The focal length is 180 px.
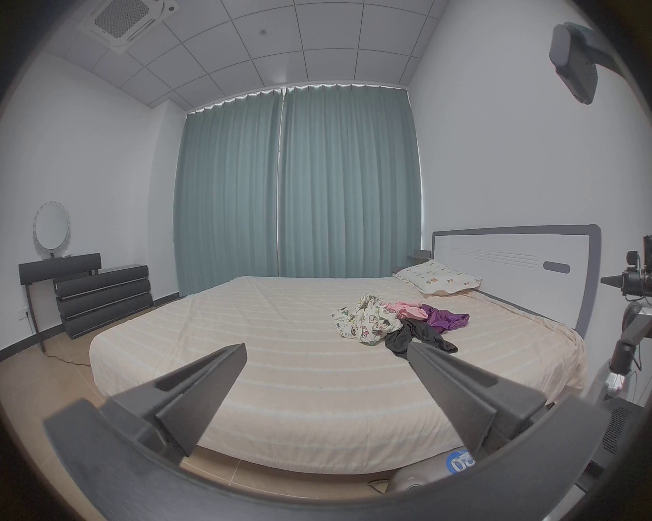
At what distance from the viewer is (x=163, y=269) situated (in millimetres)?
1905

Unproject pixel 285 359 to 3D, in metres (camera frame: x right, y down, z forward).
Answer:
(-0.123, 0.306, 0.492)

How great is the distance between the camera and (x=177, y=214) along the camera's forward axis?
2.04 metres

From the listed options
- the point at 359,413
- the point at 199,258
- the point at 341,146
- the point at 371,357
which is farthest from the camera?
the point at 199,258

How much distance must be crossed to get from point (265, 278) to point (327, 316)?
1.00m

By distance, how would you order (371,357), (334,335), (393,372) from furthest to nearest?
(334,335), (371,357), (393,372)

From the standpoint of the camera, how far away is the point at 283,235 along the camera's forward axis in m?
2.02

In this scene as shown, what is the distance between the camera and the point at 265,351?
524 mm

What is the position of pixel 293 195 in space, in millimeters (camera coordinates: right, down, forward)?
(-366, -750, 1957)

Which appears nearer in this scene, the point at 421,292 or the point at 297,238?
the point at 421,292

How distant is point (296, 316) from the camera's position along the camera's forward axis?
80.7 cm

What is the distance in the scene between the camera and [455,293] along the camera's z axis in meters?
1.03

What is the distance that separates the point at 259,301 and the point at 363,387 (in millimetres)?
803

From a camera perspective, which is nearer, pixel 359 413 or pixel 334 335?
pixel 359 413

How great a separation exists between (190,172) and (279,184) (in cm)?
142.7

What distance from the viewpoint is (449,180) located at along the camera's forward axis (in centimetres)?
130.2

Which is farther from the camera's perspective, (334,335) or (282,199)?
(282,199)

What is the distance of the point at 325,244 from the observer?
201.4 centimetres

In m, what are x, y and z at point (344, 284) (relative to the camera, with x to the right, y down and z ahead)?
(0.161, 0.200, 1.453)

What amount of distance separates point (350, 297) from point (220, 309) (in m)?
0.76

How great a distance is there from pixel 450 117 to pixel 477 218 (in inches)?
38.54

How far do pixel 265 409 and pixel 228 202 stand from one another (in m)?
2.28

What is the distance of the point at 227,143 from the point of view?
6.236 feet
